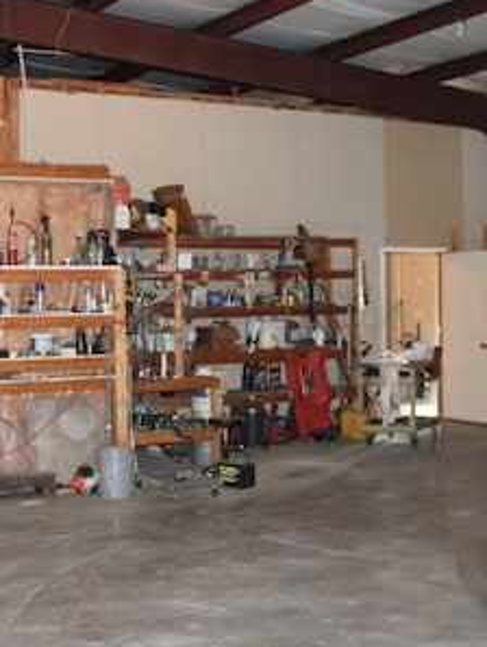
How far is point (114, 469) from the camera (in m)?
8.15
